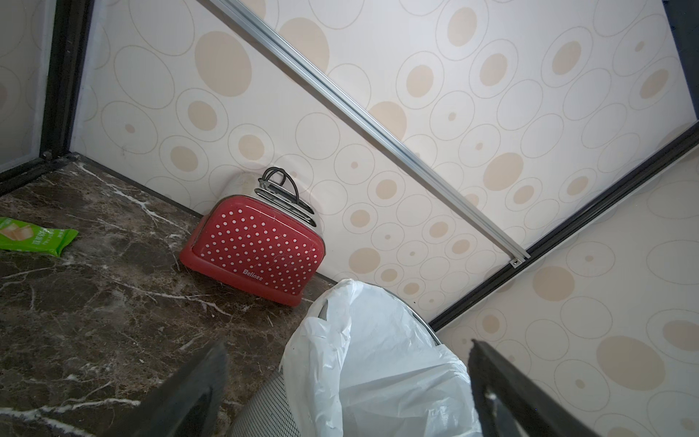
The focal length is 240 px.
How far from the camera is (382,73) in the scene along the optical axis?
51.6cm

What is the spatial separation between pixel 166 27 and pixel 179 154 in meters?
0.23

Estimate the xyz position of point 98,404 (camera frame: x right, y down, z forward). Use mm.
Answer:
(-315, 220, 307)

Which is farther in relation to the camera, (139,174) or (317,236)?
(139,174)

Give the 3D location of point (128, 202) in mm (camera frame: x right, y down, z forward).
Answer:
(-461, -33, 515)

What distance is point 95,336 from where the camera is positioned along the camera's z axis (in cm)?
34.7

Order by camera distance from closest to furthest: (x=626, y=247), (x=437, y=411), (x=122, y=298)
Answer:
(x=437, y=411) < (x=122, y=298) < (x=626, y=247)

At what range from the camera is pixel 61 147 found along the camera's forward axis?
0.51m

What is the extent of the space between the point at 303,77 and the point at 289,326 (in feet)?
1.64

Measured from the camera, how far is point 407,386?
371 millimetres

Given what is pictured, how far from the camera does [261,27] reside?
1.425ft

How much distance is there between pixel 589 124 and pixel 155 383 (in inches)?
40.80

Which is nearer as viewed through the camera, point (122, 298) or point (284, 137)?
point (122, 298)

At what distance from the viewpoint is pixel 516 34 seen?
50.2 centimetres

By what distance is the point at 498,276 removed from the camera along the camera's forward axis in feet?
2.84

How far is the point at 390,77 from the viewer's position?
0.52 metres

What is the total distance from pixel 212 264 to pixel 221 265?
0.061ft

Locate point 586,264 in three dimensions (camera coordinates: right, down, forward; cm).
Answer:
(69.6, 12.4, 70.7)

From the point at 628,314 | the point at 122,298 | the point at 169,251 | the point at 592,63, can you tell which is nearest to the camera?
the point at 122,298

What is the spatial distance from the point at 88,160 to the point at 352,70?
602 mm

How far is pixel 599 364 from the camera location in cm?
59.5

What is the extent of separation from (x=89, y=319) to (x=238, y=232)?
0.23 meters

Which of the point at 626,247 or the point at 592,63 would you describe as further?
the point at 626,247
